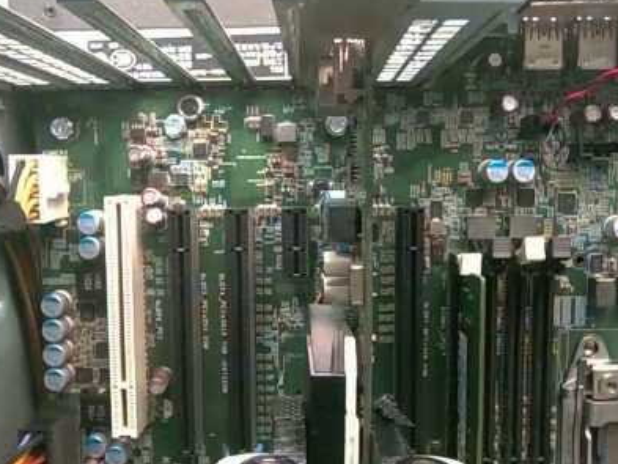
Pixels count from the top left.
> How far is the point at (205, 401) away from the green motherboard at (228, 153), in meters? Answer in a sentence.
The actual distance between the point at (205, 401) and the green motherboard at (228, 153) is close to 0.092 meters.
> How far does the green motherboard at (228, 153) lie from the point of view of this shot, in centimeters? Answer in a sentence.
The range from the camera to the green motherboard at (228, 153) is 22.5 centimeters.
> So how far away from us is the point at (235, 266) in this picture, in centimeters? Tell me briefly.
The point at (235, 266) sits 22.7 centimeters from the camera.
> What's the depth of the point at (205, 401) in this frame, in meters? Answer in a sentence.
The range from the camera to the point at (205, 401) is 0.230 meters.
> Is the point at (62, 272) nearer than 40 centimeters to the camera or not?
Yep
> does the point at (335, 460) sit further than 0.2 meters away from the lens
Nope
